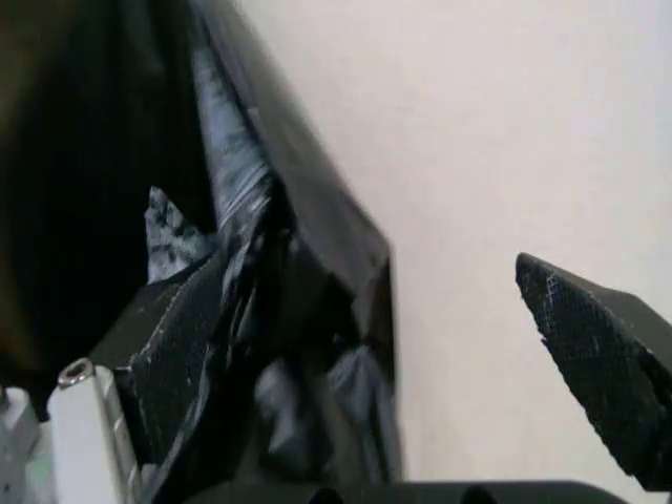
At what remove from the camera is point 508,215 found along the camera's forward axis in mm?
274

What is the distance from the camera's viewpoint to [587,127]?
254 mm

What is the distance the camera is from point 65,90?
0.223 meters

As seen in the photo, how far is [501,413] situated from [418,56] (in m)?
0.255

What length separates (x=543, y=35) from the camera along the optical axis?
0.786ft

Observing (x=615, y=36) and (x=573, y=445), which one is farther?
(x=573, y=445)

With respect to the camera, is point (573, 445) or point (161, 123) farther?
point (573, 445)

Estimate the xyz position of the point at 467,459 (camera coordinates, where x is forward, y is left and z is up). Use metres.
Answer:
(0.339, -0.135, -0.156)

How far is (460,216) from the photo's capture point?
0.907 ft

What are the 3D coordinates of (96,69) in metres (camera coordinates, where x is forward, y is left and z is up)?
(0.217, 0.154, 0.089)

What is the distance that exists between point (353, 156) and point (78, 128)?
0.194 metres

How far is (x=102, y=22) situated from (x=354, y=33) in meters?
0.167

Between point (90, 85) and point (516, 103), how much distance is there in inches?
11.74

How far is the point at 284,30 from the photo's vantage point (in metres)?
0.251

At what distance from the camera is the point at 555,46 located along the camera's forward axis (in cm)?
24.1

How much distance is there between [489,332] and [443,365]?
0.047 meters

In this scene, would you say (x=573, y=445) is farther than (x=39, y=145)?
Yes

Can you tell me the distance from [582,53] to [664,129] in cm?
7.9

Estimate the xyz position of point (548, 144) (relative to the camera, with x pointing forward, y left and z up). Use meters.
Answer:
(0.259, -0.165, 0.063)

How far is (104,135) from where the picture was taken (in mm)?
227

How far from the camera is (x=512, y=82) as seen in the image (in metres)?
0.249
